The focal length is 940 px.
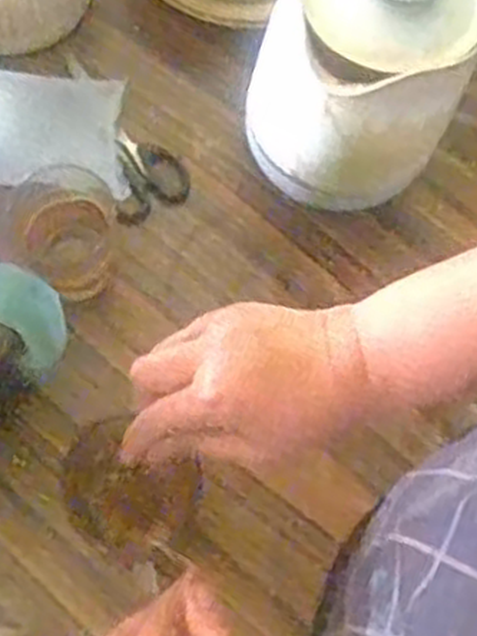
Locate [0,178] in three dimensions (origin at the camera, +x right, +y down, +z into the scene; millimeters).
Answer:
(-171, -100, 659)

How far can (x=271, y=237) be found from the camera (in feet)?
2.312

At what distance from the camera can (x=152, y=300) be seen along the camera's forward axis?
66.9cm

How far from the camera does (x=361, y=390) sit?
17.31 inches

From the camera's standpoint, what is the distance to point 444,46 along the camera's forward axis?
538mm

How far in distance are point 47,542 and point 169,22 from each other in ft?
1.325

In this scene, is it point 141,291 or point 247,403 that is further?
point 141,291

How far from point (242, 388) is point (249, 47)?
0.384 meters

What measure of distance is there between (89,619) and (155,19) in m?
0.447

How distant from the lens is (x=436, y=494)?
0.365 meters

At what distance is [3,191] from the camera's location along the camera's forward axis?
0.660m

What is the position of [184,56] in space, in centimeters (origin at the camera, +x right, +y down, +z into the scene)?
(-4.3, -20.8, 73.0)

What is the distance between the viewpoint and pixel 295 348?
44.7cm

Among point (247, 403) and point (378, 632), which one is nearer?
point (378, 632)

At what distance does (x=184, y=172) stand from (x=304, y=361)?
0.994ft

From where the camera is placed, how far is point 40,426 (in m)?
0.643

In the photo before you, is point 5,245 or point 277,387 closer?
point 277,387

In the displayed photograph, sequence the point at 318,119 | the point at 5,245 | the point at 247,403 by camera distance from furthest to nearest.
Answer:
the point at 5,245, the point at 318,119, the point at 247,403

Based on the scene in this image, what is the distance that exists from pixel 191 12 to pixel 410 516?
481 millimetres

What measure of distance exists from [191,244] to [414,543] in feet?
1.227

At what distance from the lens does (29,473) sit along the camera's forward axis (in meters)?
0.634

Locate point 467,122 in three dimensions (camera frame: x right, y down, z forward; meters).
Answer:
(0.176, -0.151, 0.726)

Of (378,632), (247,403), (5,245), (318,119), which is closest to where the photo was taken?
(378,632)
